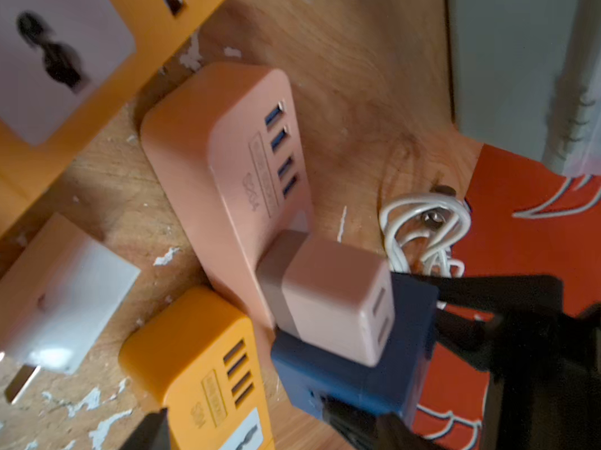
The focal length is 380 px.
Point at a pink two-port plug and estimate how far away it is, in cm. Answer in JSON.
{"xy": [329, 298], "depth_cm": 13.0}
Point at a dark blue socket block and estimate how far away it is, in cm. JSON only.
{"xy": [358, 375], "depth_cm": 14.6}
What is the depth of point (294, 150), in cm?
15.0
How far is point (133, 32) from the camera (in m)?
0.090
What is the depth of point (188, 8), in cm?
9.9
